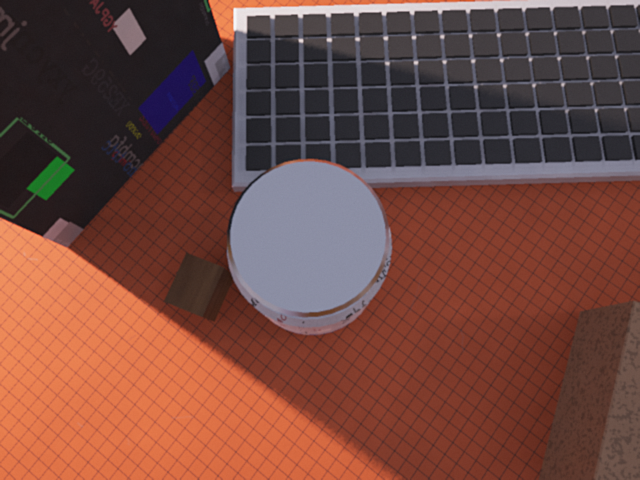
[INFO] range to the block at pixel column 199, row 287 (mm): 295
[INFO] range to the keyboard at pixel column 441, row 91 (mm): 340
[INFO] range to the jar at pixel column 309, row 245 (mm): 237
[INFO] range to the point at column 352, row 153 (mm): 331
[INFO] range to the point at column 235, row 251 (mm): 237
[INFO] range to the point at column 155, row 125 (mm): 331
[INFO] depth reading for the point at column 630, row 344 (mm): 261
